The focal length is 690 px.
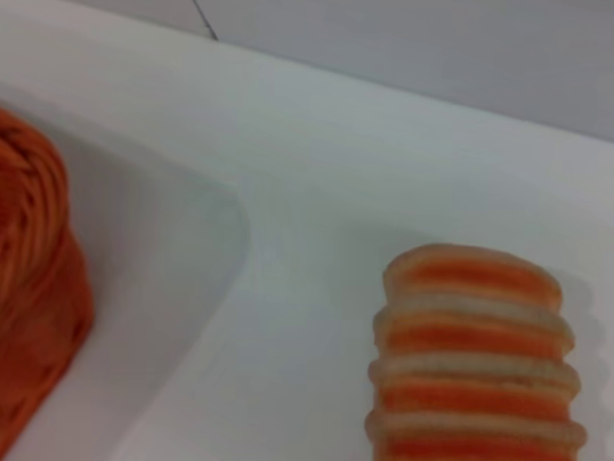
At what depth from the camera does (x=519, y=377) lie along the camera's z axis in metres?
0.243

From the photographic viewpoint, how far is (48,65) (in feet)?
1.506

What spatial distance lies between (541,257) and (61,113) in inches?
11.74

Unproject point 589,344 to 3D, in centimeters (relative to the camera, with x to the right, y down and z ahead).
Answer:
(11.8, 4.8, 29.1)

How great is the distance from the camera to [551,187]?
13.01 inches

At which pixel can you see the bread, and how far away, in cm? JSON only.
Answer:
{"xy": [475, 388], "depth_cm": 24.0}

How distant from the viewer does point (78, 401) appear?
33.5 centimetres

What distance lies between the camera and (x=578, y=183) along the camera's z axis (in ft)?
1.078

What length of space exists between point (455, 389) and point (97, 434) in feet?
0.575

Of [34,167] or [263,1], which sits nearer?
[34,167]

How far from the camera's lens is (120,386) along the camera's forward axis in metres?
0.333

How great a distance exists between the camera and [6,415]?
30.4 centimetres

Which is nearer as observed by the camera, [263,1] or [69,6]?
[263,1]

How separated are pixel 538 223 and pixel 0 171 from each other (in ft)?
0.785

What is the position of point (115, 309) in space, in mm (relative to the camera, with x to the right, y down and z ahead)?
(-98, 41, 356)

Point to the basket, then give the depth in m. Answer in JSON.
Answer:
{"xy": [2, 296], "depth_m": 0.240}

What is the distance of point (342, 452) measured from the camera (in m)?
0.292

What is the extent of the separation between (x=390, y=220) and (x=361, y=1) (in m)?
0.108

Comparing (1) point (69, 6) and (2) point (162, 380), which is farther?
(1) point (69, 6)
